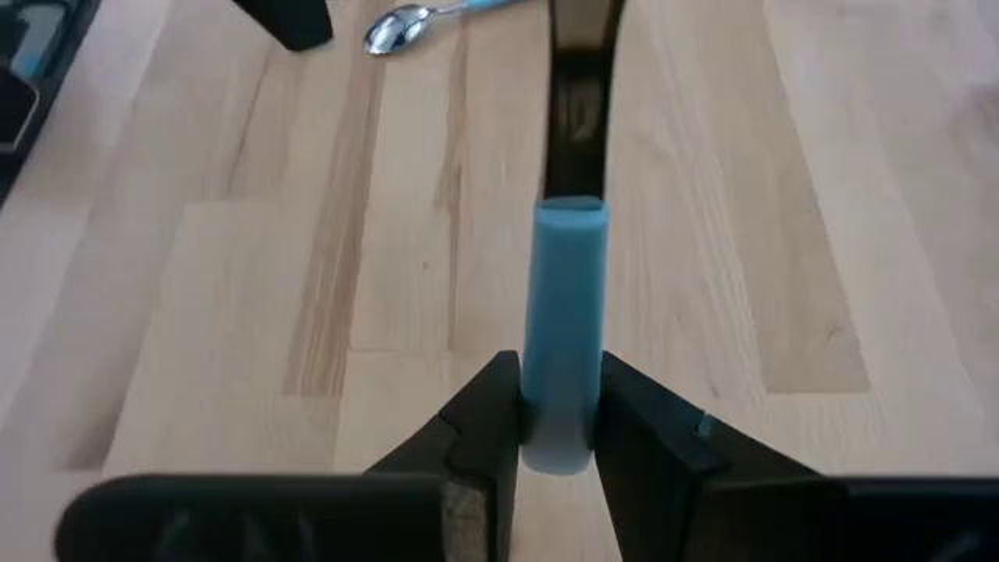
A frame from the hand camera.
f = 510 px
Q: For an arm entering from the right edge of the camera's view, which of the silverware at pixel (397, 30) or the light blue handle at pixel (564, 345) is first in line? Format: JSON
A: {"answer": "the light blue handle"}
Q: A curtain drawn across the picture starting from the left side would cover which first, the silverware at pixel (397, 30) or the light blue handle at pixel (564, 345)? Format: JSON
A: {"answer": "the silverware"}
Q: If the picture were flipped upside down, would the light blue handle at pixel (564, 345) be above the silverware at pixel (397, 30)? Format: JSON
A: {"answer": "yes"}
